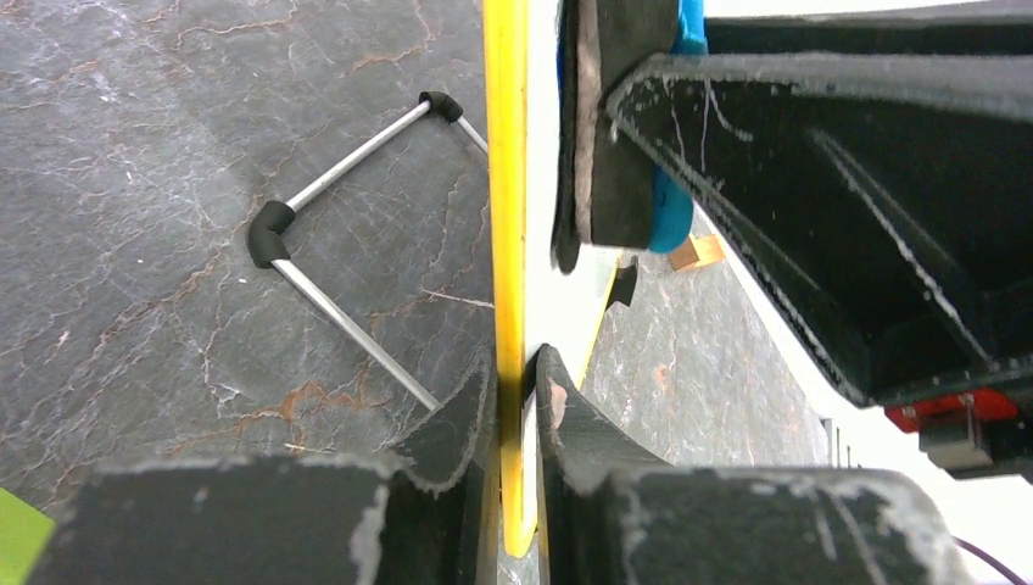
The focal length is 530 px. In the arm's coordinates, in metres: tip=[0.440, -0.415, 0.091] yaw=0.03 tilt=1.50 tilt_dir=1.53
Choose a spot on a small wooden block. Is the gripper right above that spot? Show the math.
Small wooden block: at (701, 250)
Going straight down, the gripper lands at: (517, 359)
Offset right in the image: about 0.273 m
Offset up in the image: about 0.221 m
Image right, in the arm's axes = (cos(yaw), sin(yaw)) = (cos(0.03), sin(0.03)) = (1.000, 0.030)
Image up, in the arm's axes = (-sin(yaw), cos(yaw)) = (-0.030, 1.000)
Move = offset right * image right + offset up * image up = 0.273 * (1.000, 0.030) + 0.221 * (-0.030, 1.000) = (0.266, 0.229) m
Target = tip + move = (0.440, -0.415) + (0.266, 0.229) = (0.706, -0.186) m
Distance to move = sqrt(0.266^2 + 0.229^2) = 0.351 m
Lined up (within 0.02 m)? 0.351 >= 0.02, so no
